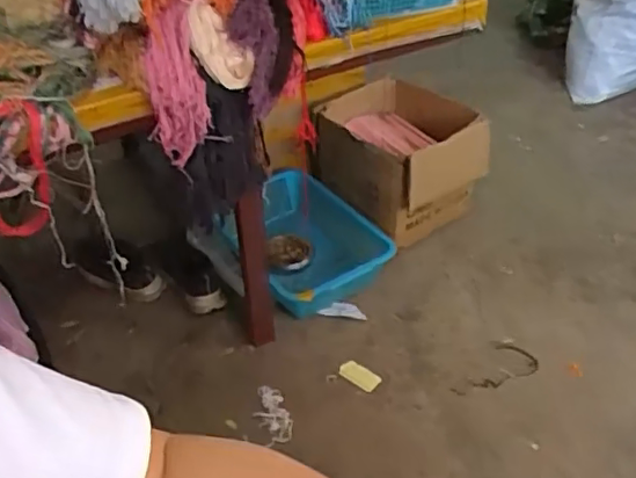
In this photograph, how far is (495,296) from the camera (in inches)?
64.31

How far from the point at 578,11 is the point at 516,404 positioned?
1.53m

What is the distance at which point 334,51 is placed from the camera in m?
1.12

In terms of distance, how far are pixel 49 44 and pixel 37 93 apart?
0.12 meters

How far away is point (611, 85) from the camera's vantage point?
7.348ft

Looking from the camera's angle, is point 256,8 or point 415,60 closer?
point 256,8

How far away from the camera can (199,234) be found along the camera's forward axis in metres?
1.54

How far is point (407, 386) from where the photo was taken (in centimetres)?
137.3

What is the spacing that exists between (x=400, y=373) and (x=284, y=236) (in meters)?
0.53

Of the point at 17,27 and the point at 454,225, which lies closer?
the point at 17,27

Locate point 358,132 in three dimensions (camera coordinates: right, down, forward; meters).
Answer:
(0.109, -0.285, 1.778)

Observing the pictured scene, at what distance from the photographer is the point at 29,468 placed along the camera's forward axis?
262 mm

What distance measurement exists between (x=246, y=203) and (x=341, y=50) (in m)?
0.50

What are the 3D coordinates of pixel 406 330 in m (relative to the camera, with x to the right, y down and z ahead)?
(0.194, 0.200, 1.455)

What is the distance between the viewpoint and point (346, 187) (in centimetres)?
169.7

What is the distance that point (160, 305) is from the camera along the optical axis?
1.54m

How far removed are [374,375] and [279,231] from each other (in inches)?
21.13

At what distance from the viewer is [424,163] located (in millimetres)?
1534

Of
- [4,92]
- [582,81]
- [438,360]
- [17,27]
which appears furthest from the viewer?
[582,81]

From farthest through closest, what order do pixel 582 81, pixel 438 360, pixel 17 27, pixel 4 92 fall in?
pixel 582 81, pixel 438 360, pixel 17 27, pixel 4 92

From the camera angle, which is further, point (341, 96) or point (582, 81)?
point (582, 81)

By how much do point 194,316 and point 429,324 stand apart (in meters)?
0.54

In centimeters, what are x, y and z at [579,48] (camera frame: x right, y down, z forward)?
(87.3, -63.6, 222.0)
